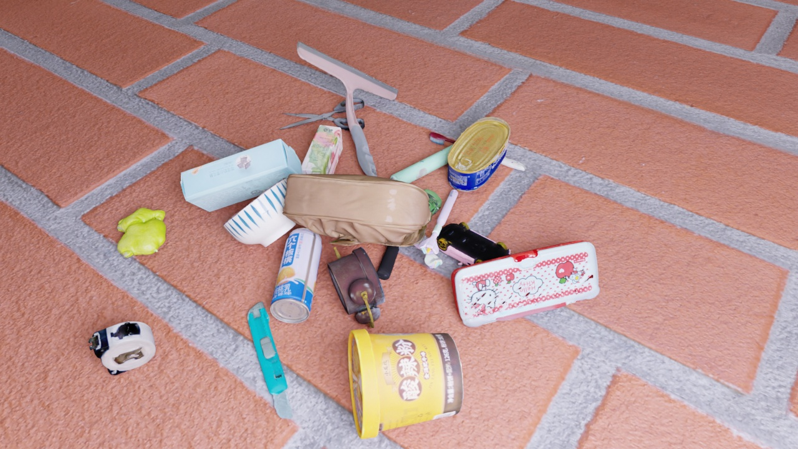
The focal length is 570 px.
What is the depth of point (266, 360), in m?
0.726
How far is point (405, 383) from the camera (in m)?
0.594
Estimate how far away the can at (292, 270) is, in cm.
80.2
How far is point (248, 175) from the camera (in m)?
0.876
